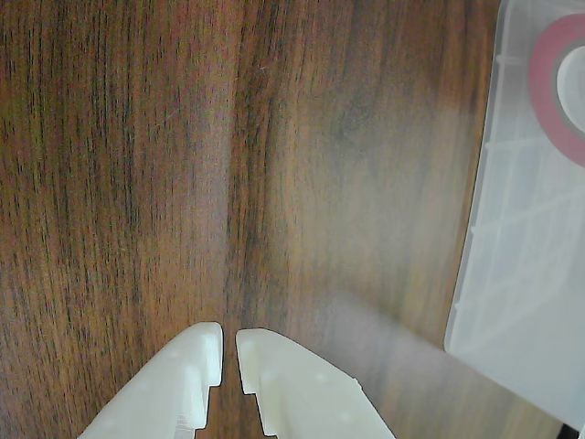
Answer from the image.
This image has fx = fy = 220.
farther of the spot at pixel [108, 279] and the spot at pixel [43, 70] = the spot at pixel [108, 279]
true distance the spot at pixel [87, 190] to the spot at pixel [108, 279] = 4.8 cm
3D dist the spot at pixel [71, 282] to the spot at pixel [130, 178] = 6.1 cm
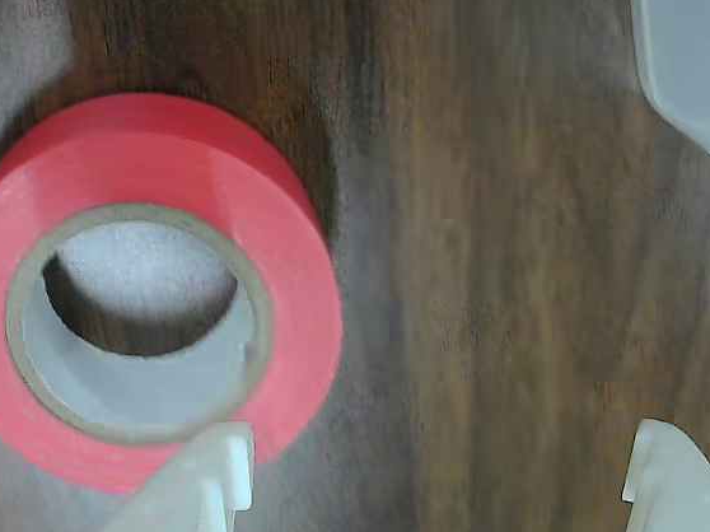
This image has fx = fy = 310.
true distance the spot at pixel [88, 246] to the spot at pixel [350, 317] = 10.7 cm
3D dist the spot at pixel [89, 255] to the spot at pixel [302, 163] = 8.8 cm
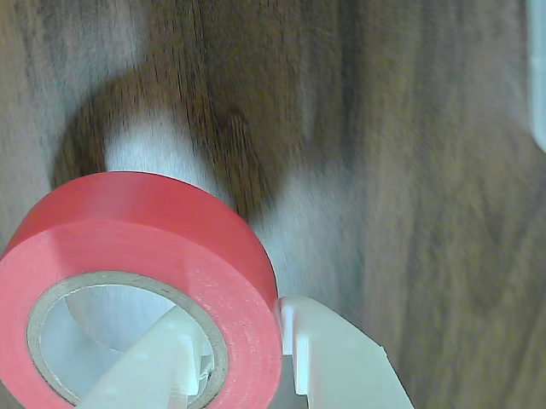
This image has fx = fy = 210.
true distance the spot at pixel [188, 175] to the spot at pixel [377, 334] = 21.3 cm
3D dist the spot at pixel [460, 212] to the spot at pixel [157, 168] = 22.6 cm
